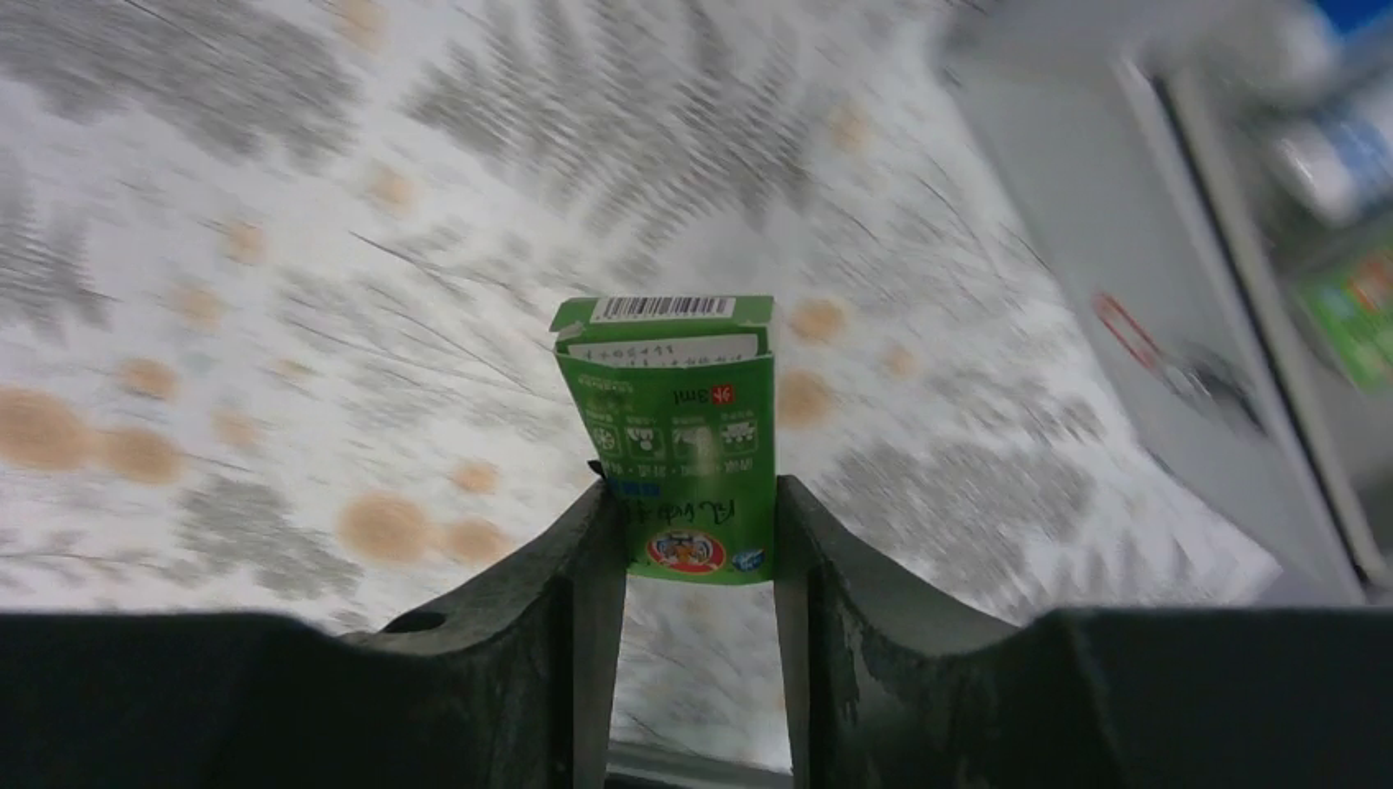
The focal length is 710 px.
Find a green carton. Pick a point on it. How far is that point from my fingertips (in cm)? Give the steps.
Where the fingertips would meet: at (699, 490), depth ≈ 14.9 cm
Green carton: at (664, 357), depth ≈ 11.1 cm
Ahead = object depth - fingertip depth = 11.1 - 14.9 = -3.8 cm
Right of the fingertips ≈ -0.5 cm
Down from the fingertips ≈ -2.5 cm
Straight-line distance = √(ahead² + right² + down²) = √((-3.8)² + (-0.5)² + (-2.5)²) = 4.6 cm
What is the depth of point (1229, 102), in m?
0.191
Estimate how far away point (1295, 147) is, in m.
0.196
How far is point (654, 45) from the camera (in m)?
0.260
